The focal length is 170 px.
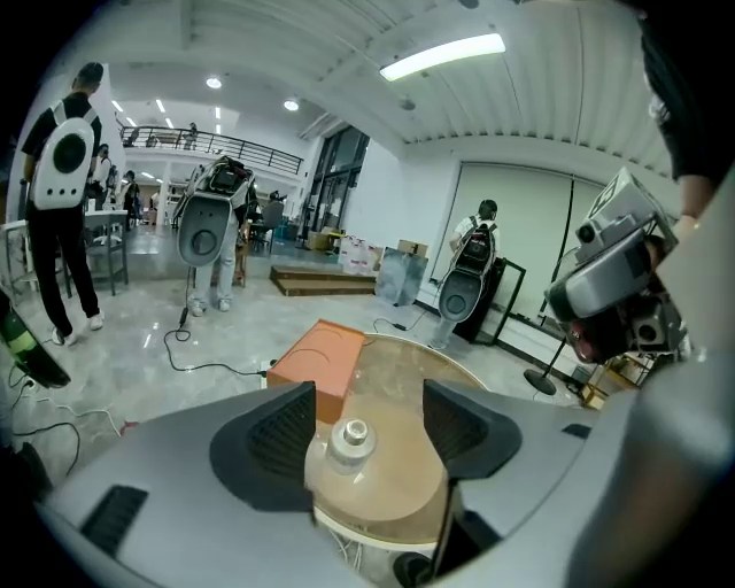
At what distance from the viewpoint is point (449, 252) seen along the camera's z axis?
264.2 cm

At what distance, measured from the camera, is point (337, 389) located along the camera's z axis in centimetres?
28.2

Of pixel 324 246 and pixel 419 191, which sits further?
pixel 324 246

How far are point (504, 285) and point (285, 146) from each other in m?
8.857

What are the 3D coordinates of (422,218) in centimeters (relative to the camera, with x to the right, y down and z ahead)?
(89.3, -132.3, 277.9)

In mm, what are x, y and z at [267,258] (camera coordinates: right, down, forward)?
(-1424, -508, 2175)

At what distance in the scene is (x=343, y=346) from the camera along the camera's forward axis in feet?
1.361

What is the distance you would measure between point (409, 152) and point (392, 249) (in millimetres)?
2185

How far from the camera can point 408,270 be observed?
242.0 centimetres

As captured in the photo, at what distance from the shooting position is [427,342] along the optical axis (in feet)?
5.566

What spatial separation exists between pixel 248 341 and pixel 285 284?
108.8cm

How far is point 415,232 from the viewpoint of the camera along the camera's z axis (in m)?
2.889

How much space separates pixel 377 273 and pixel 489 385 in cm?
263.3

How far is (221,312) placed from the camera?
1204mm

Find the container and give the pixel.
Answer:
[350,447]

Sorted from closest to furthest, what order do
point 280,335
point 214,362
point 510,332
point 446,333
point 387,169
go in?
point 214,362, point 280,335, point 446,333, point 510,332, point 387,169

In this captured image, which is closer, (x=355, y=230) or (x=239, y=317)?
(x=239, y=317)

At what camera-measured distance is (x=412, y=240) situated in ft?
9.624
